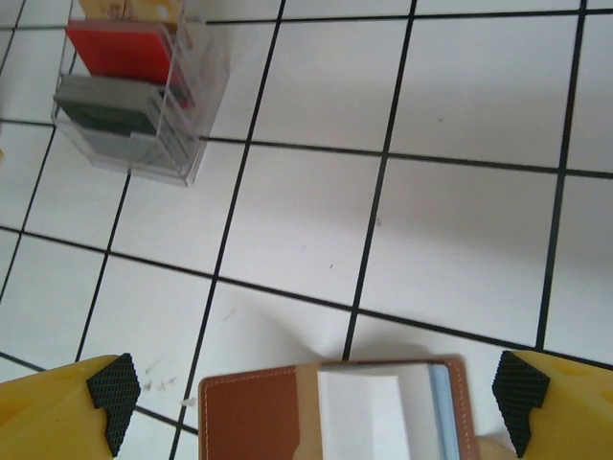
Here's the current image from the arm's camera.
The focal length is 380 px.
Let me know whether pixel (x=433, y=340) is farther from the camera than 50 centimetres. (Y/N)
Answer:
N
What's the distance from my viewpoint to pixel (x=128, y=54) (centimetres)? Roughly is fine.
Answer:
It's roughly 25 centimetres from the lens.
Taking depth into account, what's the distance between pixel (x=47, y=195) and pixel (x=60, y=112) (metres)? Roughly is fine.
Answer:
Somewhere around 0.09 metres.
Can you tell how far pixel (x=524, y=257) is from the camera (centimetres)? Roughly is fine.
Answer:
It's roughly 21 centimetres from the lens.
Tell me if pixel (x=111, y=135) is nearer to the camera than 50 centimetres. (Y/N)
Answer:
Y
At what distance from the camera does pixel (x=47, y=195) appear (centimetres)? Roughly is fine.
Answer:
33 centimetres from the camera.
